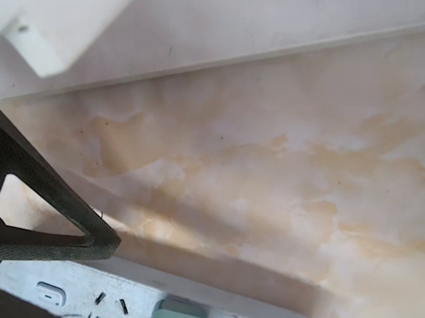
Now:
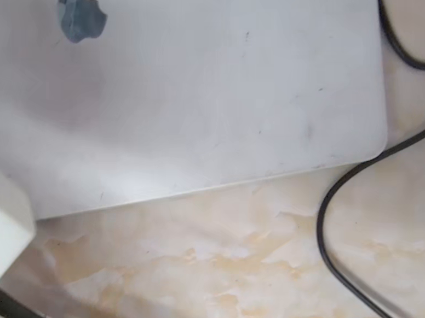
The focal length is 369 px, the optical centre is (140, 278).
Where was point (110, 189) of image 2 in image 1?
[184, 39]
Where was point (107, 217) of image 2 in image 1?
[172, 89]
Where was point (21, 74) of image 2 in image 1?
out of view
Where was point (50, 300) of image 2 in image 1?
[91, 196]
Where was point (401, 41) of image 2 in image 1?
out of view
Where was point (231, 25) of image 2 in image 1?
out of view
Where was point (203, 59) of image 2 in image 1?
out of view
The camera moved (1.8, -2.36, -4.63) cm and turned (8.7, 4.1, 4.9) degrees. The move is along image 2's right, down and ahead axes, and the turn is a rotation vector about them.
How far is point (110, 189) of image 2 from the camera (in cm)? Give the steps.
In image 1: (184, 39)
Lens distortion: small, but non-square pixels can throw off triangulation
Estimated depth ≈ 22.6 cm
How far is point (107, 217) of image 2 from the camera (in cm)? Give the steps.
In image 1: (172, 89)
Lens distortion: small, but non-square pixels can throw off triangulation
Estimated depth ≈ 24.3 cm
